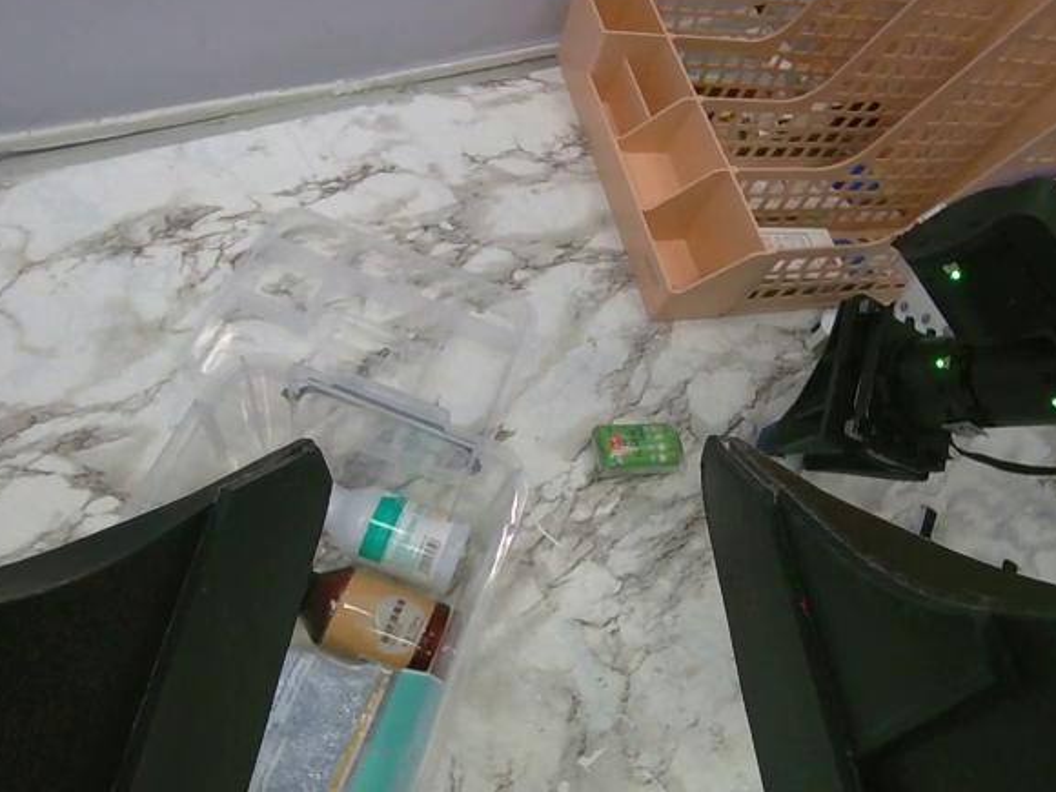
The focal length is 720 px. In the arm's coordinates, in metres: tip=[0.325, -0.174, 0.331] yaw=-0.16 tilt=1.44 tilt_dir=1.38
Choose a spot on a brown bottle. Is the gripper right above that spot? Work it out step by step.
Brown bottle: at (365, 614)
Where the gripper would land: (406, 668)
Error right in the image ≈ -0.024 m
Error up in the image ≈ 0.025 m
Image right, in the arm's axes = (cos(yaw), sin(yaw)) = (cos(-0.16), sin(-0.16)) = (0.987, -0.159)
Image up, in the arm's axes = (-sin(yaw), cos(yaw)) = (0.159, 0.987)
Move = error right × image right + error up × image up = -0.024 × (0.987, -0.159) + 0.025 × (0.159, 0.987) = (-0.020, 0.028) m
Goal = tip + move = (0.325, -0.174) + (-0.020, 0.028) = (0.305, -0.146) m
Distance to move = √((-0.020)² + 0.028²) = 0.034 m
Lined up (within 0.02 m)? 0.034 ≥ 0.02, so no
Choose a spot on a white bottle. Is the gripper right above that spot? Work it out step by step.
White bottle: at (397, 536)
Where the gripper would land: (406, 668)
Error right in the image ≈ -0.012 m
Error up in the image ≈ 0.069 m
Image right, in the arm's axes = (cos(yaw), sin(yaw)) = (cos(-0.16), sin(-0.16)) = (0.987, -0.159)
Image up, in the arm's axes = (-sin(yaw), cos(yaw)) = (0.159, 0.987)
Move = error right × image right + error up × image up = -0.012 × (0.987, -0.159) + 0.069 × (0.159, 0.987) = (-0.001, 0.070) m
Goal = tip + move = (0.325, -0.174) + (-0.001, 0.070) = (0.324, -0.104) m
Distance to move = √((-0.001)² + 0.070²) = 0.070 m
Lined up (within 0.02 m)? 0.070 ≥ 0.02, so no
